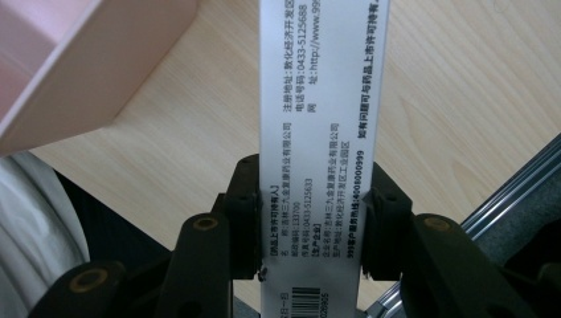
[INFO] estimated depth of the point at (279, 114): 76 mm.
[INFO] the point at (46, 273) camera range: 303 mm.
[INFO] the point at (428, 133) depth value: 270 mm.
[INFO] distance the point at (17, 31) to the point at (428, 133): 361 mm.
[INFO] camera depth of the point at (58, 198): 319 mm.
[INFO] nearest pick (the point at (392, 245), the point at (175, 206)): The point at (392, 245).
[INFO] viewer distance to the point at (17, 31): 230 mm.
